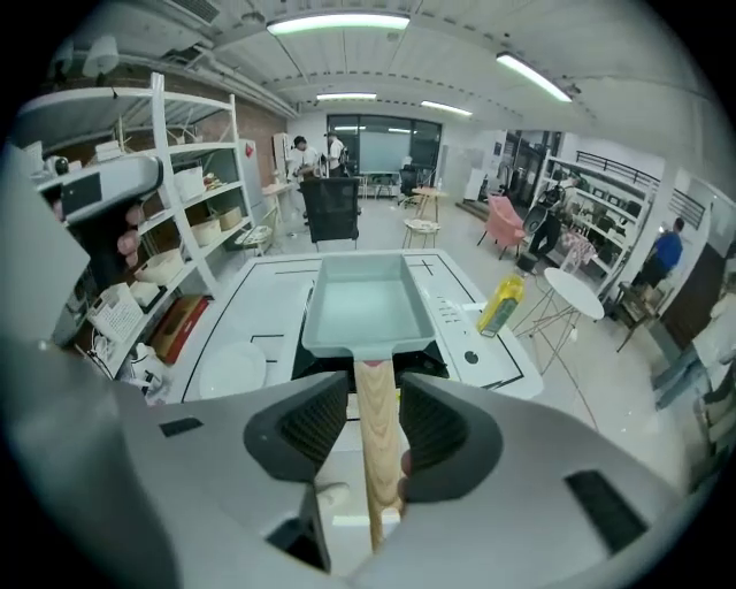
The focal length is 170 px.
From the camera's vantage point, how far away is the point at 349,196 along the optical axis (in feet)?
4.619

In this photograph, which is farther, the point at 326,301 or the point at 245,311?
the point at 245,311

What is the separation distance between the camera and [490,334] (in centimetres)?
33.3

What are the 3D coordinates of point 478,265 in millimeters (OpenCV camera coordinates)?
(1482, -346, 2174)

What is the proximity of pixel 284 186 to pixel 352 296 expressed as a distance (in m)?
3.741

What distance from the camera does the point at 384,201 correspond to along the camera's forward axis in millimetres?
4912

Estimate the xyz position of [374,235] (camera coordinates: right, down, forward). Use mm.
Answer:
(43, -956, 2944)

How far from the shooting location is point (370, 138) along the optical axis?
14.201 feet

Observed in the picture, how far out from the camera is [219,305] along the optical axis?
1.344ft

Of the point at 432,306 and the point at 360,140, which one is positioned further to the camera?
the point at 360,140

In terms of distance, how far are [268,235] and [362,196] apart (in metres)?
4.118

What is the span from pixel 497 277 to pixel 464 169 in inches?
161.59

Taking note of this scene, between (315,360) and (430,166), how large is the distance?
648.8cm

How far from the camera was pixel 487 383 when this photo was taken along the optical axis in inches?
7.72

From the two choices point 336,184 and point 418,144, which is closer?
point 336,184

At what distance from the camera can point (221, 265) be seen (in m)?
1.732

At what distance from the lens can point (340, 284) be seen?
32.2cm
